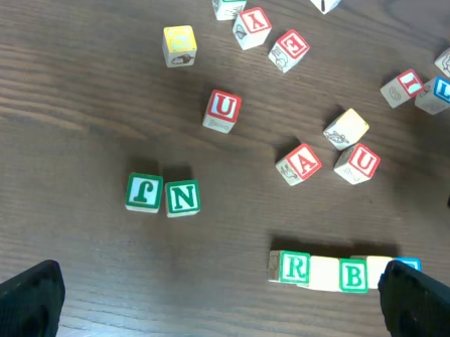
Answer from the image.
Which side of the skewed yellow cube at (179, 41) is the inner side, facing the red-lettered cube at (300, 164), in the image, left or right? Right
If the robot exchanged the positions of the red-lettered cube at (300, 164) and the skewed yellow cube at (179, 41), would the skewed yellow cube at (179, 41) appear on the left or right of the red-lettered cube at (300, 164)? Right
